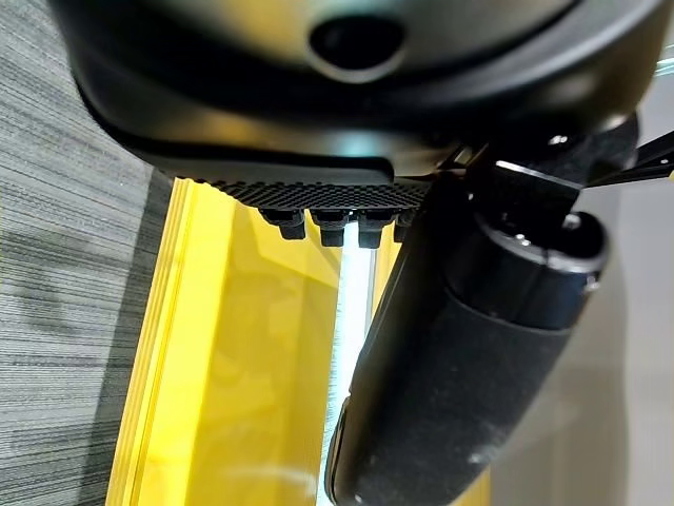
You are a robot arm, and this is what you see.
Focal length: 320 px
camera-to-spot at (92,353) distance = 59 centimetres.
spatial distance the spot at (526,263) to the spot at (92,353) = 75 centimetres.
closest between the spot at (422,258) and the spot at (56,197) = The spot at (422,258).
